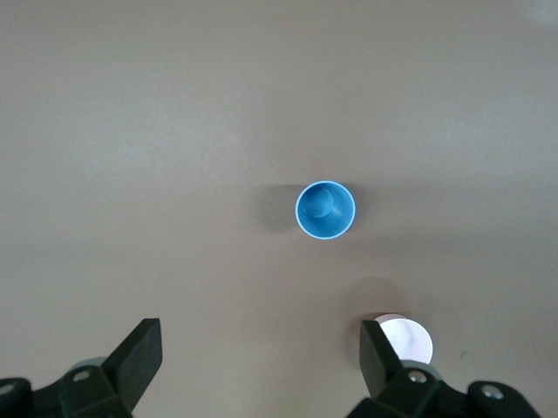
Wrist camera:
(1) How far apart are the jaw tips and the blue cup at pixel x=326, y=208? Give it in centimeters.
Solution: approx. 42.7 cm
